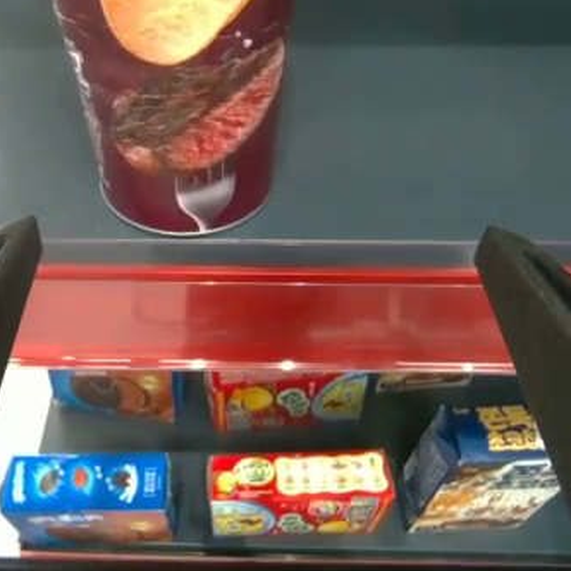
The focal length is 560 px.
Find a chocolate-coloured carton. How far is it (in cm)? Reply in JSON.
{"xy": [78, 497], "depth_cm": 40.2}
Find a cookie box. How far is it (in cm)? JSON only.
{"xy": [279, 492], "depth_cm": 40.5}
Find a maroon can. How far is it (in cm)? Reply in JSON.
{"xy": [172, 19], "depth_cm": 12.7}
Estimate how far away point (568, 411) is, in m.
0.09
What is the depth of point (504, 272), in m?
0.12
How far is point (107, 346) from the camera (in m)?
0.18
